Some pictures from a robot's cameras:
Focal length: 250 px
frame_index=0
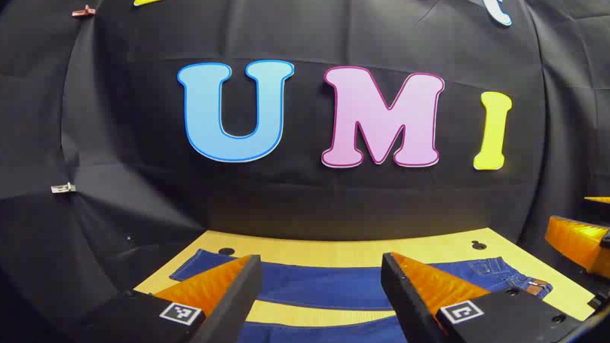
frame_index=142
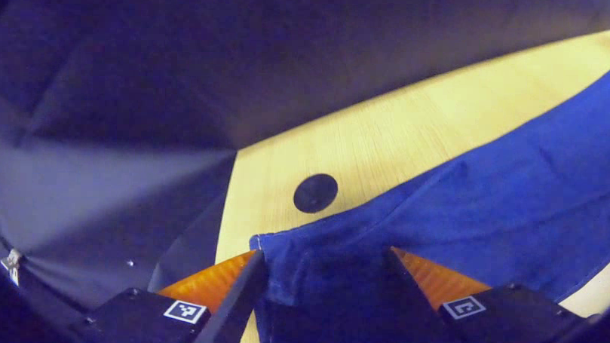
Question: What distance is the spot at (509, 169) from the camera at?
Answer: 174 millimeters.

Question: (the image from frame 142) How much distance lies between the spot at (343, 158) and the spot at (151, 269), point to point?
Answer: 468 millimeters.

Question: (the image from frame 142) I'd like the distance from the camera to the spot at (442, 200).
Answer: 197 millimeters.

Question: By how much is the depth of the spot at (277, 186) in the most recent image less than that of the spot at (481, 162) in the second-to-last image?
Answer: 392 millimeters.

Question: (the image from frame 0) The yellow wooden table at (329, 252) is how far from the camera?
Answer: 762 millimeters.

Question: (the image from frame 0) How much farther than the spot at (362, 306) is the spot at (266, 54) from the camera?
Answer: 181 millimeters.

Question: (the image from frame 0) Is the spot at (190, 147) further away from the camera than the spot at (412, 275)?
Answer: Yes.

